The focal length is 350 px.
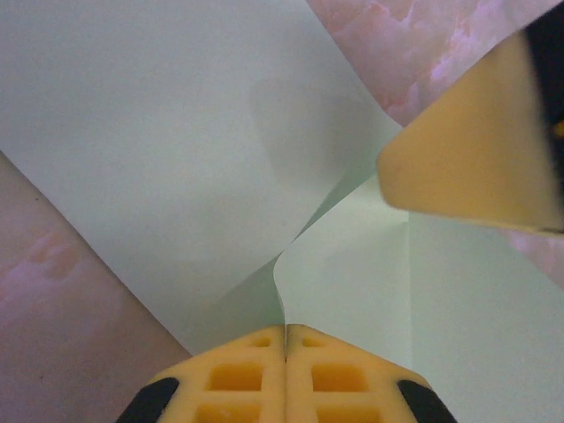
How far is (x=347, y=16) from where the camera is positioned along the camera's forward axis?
0.124 meters

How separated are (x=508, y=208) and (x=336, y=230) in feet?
0.173

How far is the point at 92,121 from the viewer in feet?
0.275

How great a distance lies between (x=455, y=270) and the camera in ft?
0.418

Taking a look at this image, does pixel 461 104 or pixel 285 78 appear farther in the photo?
pixel 285 78

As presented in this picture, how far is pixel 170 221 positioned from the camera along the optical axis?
8.8 cm

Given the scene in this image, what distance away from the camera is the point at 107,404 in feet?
0.253

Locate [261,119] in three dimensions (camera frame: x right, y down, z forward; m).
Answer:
(-0.006, -0.027, 0.104)

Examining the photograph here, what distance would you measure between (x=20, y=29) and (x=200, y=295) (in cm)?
7.5

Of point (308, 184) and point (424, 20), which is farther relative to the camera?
point (424, 20)

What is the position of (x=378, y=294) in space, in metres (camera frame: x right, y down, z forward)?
(0.031, 0.027, 0.113)

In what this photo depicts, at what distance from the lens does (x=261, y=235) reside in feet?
0.323

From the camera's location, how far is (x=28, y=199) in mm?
76

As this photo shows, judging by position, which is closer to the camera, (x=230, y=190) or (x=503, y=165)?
(x=503, y=165)

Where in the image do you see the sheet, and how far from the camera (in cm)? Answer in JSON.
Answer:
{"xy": [175, 150], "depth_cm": 9.2}

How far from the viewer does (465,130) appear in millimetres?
69
